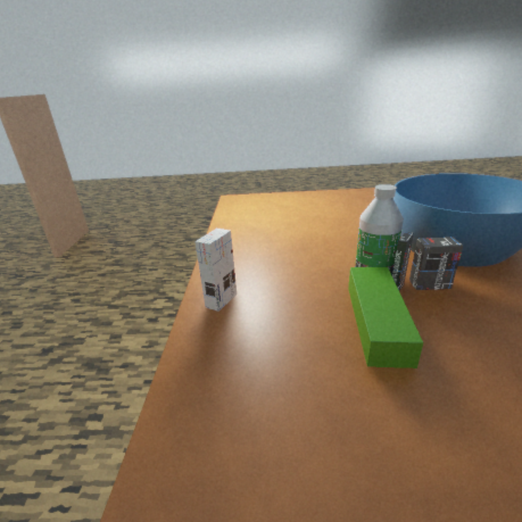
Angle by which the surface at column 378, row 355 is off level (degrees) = 90 deg
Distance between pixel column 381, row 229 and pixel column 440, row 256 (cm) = 10.3 cm
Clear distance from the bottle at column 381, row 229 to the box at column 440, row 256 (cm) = 2.6 cm
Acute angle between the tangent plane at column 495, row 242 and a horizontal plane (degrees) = 74 deg
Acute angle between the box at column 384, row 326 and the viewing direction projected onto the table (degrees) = 6 deg
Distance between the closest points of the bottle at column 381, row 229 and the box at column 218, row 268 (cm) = 20.8 cm
